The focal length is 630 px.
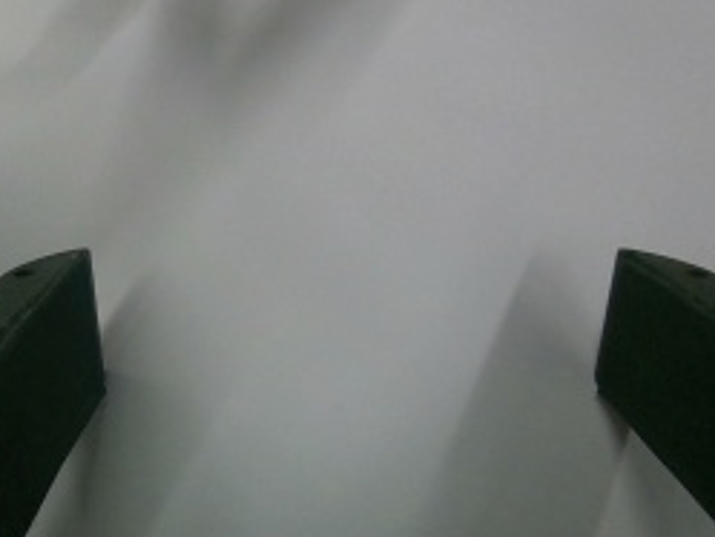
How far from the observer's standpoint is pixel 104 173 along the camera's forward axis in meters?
0.116

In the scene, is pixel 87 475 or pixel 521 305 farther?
pixel 521 305

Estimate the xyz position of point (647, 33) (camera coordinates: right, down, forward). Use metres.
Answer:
(0.065, -0.054, 0.147)

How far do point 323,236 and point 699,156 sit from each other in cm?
7.8

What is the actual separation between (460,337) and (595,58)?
75 mm

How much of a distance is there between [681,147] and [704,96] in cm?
1.7

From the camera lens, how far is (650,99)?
138 millimetres

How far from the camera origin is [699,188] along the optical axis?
5.05 inches

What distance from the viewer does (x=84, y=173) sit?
115mm

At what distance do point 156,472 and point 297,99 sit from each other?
0.254ft

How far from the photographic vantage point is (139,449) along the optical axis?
0.095 m

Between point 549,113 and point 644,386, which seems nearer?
point 644,386

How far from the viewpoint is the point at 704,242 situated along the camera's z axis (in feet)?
0.402

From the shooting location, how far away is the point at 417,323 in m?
0.109

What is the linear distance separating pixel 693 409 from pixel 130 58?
12.0cm

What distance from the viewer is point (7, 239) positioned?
107 millimetres

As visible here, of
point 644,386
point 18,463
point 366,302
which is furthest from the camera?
point 366,302

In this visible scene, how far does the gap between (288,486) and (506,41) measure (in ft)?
0.346

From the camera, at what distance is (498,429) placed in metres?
0.103

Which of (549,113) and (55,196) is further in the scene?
(549,113)

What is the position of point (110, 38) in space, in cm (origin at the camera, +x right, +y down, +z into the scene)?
(-5.5, -5.1, 13.1)

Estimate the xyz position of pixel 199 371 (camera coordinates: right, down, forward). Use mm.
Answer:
(-26, 17, 101)

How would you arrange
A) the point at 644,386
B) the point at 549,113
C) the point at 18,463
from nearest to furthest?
the point at 18,463
the point at 644,386
the point at 549,113
